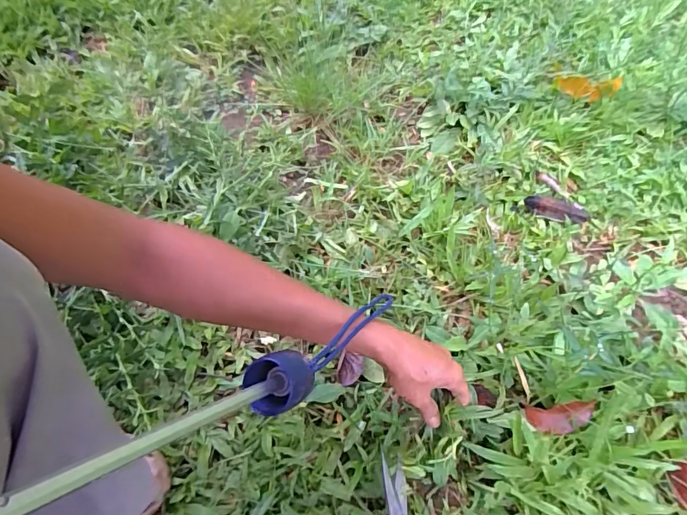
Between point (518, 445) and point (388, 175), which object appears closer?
point (518, 445)

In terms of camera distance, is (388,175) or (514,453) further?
(388,175)

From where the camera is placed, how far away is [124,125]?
729 millimetres

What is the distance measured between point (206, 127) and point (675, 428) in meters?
0.759

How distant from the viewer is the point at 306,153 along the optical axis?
2.412 ft

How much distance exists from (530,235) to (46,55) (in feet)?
3.044

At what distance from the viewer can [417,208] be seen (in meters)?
0.675

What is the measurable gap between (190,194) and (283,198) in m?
0.139

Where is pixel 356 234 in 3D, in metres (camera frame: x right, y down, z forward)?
(0.020, -0.036, 0.663)

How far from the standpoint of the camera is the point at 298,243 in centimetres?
61.3

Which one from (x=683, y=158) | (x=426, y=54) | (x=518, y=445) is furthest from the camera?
(x=426, y=54)

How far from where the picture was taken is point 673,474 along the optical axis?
0.462m

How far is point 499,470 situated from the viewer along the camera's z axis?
1.553 feet

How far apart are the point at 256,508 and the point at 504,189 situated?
0.554m

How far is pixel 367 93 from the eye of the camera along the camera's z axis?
30.60 inches

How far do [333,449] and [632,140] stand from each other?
2.088 ft

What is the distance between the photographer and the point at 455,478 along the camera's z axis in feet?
1.632

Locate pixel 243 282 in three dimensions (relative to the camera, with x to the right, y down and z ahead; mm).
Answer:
(-83, 21, 362)

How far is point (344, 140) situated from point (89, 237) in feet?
1.775

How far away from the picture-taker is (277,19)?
89.8 centimetres

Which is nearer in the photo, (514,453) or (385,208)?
(514,453)

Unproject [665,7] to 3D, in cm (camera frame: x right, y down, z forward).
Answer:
(56.9, -44.2, 75.0)

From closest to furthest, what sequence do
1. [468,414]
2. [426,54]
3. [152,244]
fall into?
[152,244]
[468,414]
[426,54]
